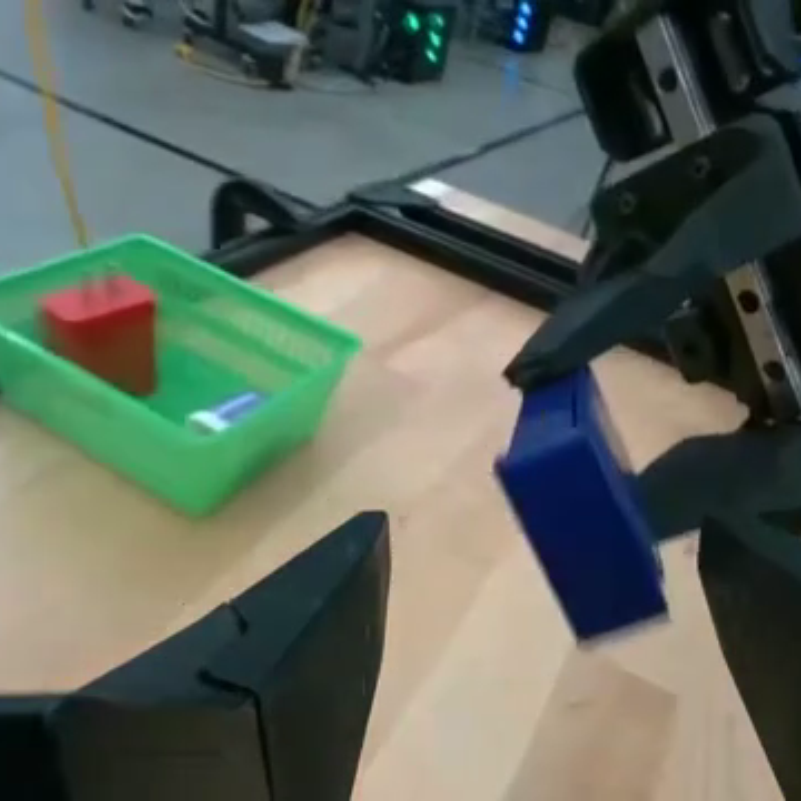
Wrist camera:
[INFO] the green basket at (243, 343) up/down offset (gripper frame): Down 1.7 in.
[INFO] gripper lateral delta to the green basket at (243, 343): Left 5.3 in.
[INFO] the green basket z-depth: 15.3 in.
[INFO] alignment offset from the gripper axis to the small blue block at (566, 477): Right 0.2 in, then up 0.3 in.
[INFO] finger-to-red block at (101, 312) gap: 11.6 in.
